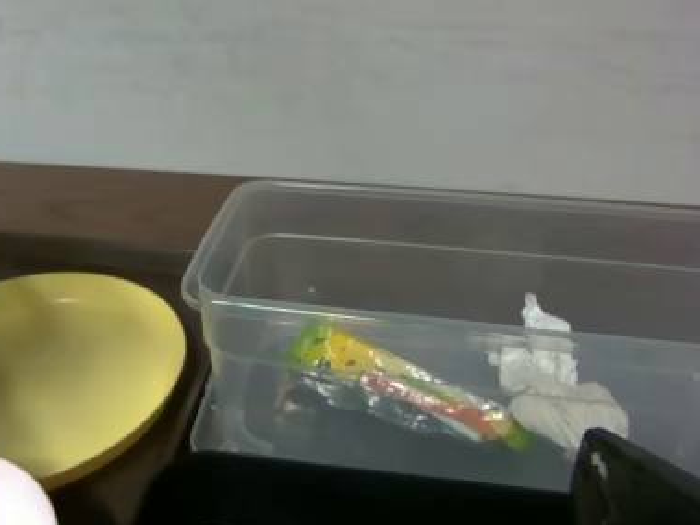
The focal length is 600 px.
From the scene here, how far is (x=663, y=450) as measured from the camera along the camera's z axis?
0.287m

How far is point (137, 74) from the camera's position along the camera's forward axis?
57.3 cm

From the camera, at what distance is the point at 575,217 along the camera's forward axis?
35.2cm

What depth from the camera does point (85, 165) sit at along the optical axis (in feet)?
2.046

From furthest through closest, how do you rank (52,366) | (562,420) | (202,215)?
(202,215)
(52,366)
(562,420)

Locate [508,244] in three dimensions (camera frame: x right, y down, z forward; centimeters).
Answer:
(8.9, -1.0, 36.1)

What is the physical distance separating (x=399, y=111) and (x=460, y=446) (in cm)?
36.5

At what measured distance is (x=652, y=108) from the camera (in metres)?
0.567

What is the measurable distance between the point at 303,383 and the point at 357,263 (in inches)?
4.01

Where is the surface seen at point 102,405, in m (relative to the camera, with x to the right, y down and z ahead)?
(-0.138, 0.080, 0.317)

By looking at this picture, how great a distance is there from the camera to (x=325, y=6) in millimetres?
536

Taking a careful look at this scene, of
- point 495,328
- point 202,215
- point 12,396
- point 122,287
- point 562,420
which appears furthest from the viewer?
point 202,215

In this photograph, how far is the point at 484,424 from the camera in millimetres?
291

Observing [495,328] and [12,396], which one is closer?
[495,328]

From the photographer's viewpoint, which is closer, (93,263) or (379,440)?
(379,440)

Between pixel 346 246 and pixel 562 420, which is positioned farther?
pixel 346 246

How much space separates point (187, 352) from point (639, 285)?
0.881ft

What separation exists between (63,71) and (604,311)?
20.88 inches

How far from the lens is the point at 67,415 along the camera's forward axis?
30.8 cm

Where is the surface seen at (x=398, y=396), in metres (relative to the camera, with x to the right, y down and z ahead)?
(0.022, 0.064, 0.293)

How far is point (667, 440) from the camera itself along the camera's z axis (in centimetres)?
28.3

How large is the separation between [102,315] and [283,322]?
18.6cm

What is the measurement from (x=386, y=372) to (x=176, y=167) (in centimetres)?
42.0
